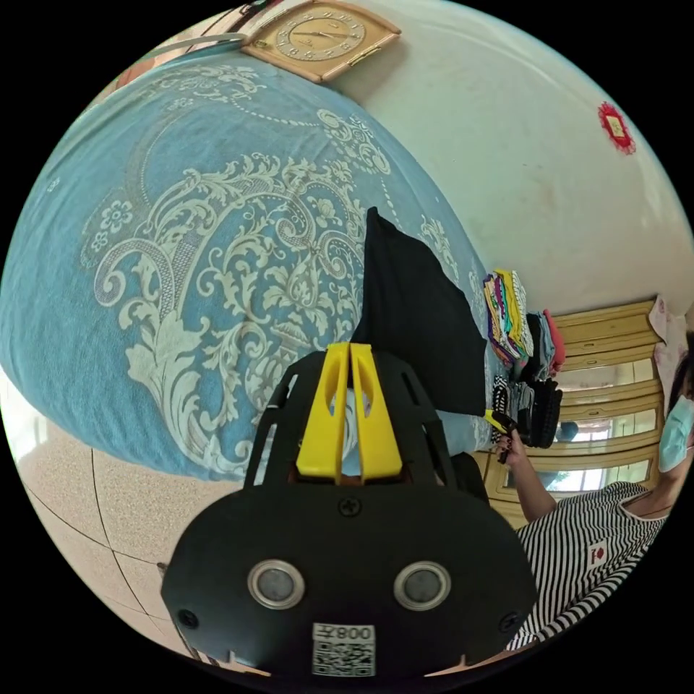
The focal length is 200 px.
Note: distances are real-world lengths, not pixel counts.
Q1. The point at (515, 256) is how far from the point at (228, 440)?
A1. 79.5 inches.

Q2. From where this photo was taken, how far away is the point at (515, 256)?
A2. 47.8 inches.

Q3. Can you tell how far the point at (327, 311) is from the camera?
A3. 13.3 inches.

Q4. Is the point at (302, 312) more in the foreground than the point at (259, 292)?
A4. No.

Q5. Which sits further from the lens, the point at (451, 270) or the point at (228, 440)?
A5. The point at (451, 270).

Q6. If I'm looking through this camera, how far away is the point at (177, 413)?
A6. 6.9 inches.

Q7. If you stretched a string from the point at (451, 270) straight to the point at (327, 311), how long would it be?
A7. 29.9 inches.

